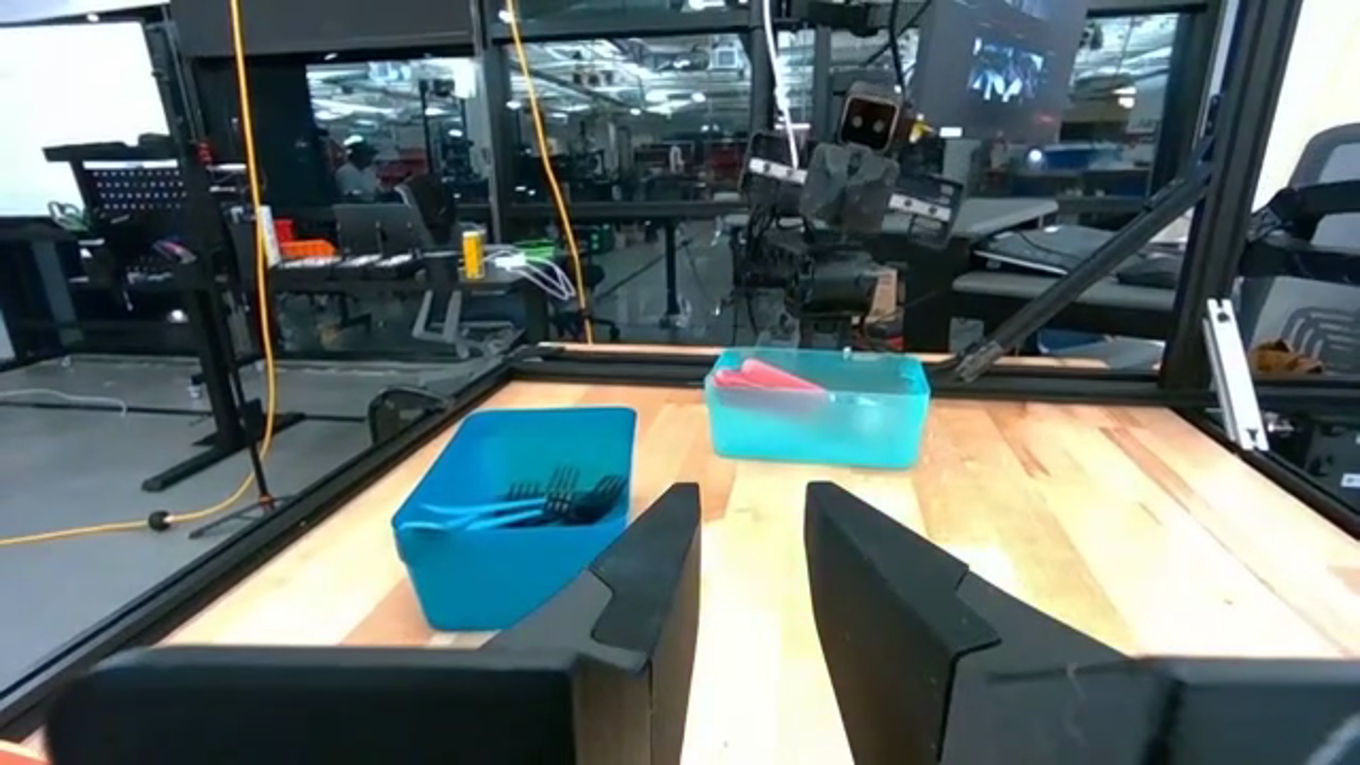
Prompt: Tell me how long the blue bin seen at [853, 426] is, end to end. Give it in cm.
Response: 17.7 cm

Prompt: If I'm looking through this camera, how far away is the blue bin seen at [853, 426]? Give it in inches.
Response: 22.2 in

